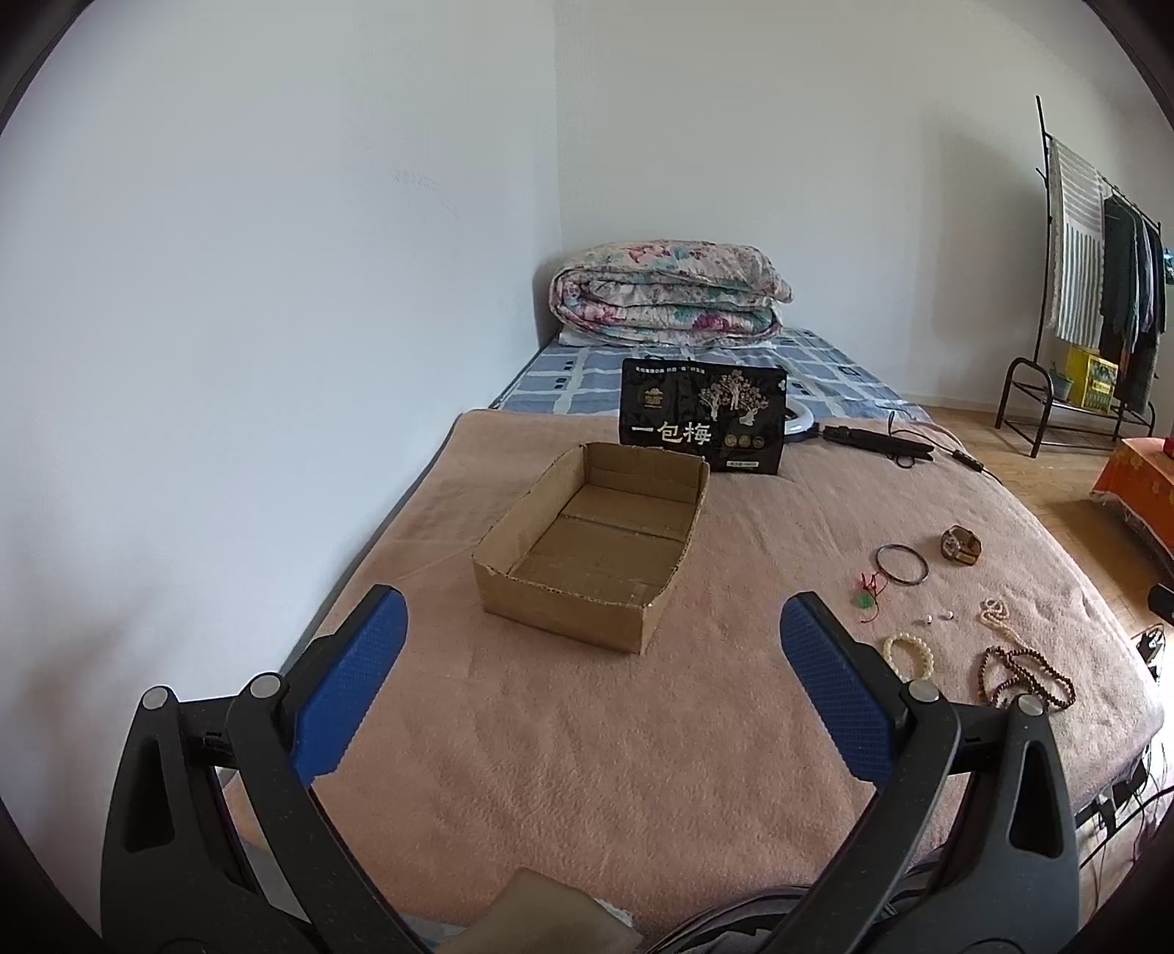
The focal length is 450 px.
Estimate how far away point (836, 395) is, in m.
0.951
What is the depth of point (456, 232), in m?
0.707
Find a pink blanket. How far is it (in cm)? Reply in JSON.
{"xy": [674, 780], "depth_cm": 25.3}
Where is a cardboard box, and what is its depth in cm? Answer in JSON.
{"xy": [585, 558], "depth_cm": 46.7}
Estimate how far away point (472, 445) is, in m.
0.716
